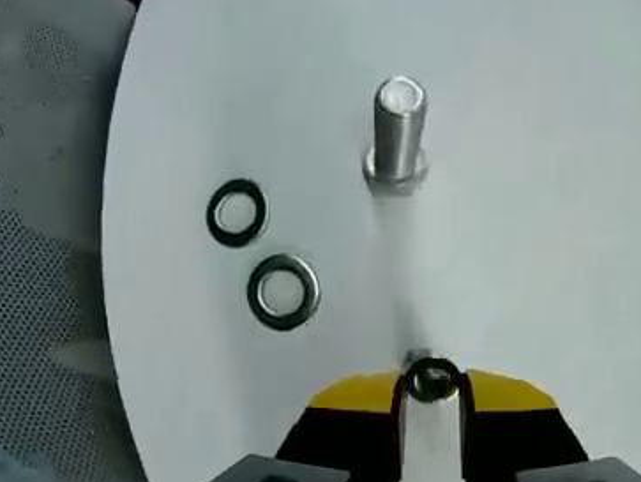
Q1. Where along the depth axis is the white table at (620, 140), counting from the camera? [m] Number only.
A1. 0.171

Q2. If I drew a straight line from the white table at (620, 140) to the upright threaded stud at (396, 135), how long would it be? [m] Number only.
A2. 0.160

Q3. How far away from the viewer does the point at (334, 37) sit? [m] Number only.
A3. 0.214

